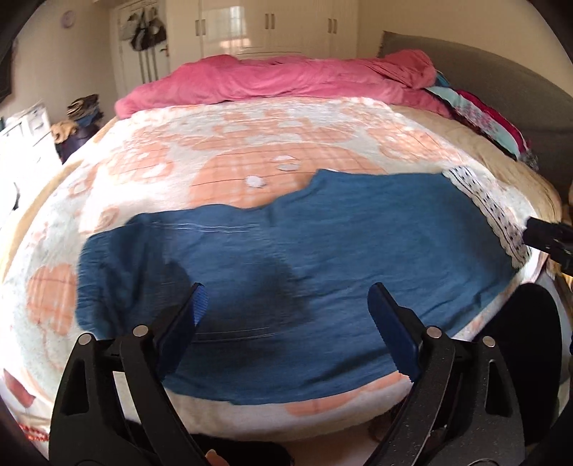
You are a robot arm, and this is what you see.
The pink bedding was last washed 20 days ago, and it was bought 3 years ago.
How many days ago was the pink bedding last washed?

The pink bedding was last washed 20 days ago.

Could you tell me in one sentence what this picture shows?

A bedroom where a dark blue piece of fabric with a lacy trim at one end is spread over a bed with a patterned cover, with bunched pink bedding at the far side and black gripper parts in the foreground.

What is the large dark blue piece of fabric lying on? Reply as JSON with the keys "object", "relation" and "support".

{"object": "dark blue fabric", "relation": "on", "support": "bed"}

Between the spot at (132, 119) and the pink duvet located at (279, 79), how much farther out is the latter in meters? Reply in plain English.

How much farther the pink duvet located at (279, 79) is than the spot at (132, 119) from the camera: 0.188 metres.

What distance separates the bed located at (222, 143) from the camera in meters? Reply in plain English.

From the viewpoint of this photo, the bed located at (222, 143) is 0.395 metres away.

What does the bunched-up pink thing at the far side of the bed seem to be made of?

It seems to be made of soft fabric.

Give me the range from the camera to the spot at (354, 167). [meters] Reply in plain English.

The camera is separated from the spot at (354, 167) by 0.334 metres.

